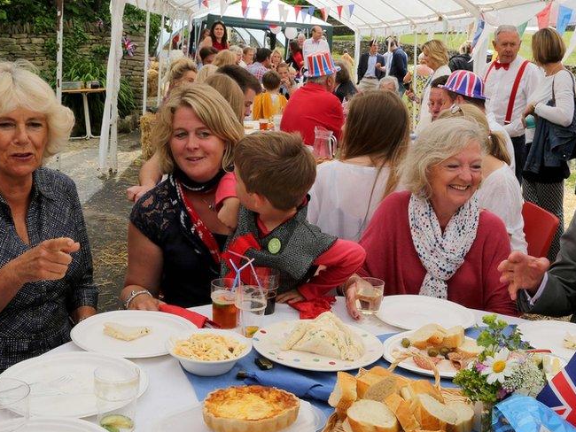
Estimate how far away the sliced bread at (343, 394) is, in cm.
165.6
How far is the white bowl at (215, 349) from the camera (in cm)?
190.9
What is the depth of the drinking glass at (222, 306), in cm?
229.9
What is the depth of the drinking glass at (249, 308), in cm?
223.2
